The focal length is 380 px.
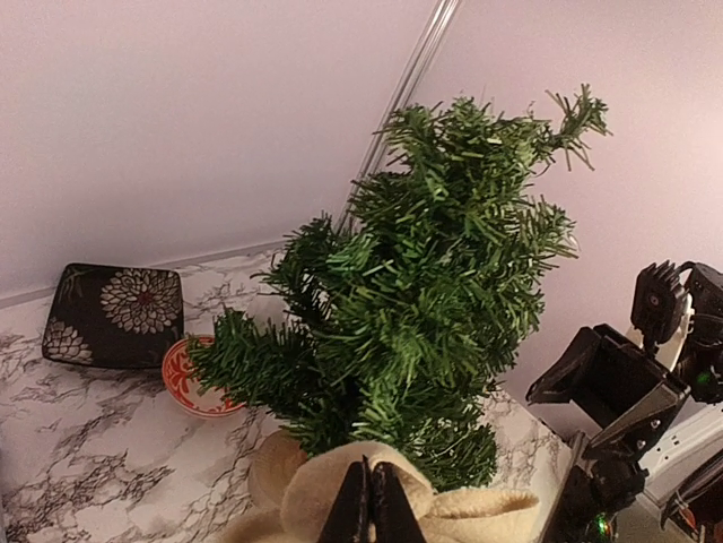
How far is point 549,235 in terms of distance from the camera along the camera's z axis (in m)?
0.207

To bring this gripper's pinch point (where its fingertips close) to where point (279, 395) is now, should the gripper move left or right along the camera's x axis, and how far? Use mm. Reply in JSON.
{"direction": "left", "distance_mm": 60}

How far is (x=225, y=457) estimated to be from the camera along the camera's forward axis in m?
0.383

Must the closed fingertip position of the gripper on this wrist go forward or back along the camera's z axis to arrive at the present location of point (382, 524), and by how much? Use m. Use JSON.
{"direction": "back", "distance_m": 0.029}

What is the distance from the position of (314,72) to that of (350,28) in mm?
106

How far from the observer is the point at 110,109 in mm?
383

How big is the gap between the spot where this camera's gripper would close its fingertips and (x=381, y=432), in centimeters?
9.6

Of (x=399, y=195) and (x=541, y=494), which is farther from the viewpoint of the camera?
(x=541, y=494)

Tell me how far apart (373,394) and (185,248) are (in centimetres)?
56.7

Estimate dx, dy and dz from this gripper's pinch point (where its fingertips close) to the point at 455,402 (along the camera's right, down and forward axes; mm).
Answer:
(50, 19, 119)

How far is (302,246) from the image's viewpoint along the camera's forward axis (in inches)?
10.15

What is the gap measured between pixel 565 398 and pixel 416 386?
152 millimetres

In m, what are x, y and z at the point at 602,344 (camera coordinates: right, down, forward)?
(0.187, 0.052, 0.263)

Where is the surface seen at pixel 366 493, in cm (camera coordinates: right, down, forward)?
(0.0, 4.8, 7.7)

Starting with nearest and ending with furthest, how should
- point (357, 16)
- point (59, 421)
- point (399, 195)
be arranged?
point (399, 195), point (59, 421), point (357, 16)

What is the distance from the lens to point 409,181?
191 mm

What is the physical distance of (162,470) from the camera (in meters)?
0.336

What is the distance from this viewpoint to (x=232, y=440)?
406 millimetres

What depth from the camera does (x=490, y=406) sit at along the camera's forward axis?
0.635 m

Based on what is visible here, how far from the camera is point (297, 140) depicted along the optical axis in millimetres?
672

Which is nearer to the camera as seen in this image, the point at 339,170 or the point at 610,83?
the point at 610,83

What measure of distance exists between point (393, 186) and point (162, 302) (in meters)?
0.452

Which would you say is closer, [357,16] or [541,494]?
[541,494]

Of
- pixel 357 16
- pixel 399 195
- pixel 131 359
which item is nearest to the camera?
pixel 399 195

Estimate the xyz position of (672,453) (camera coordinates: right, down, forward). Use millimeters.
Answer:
(430, 246, 381)

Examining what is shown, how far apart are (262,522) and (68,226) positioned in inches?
21.32

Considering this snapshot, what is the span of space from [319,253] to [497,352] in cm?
13.1
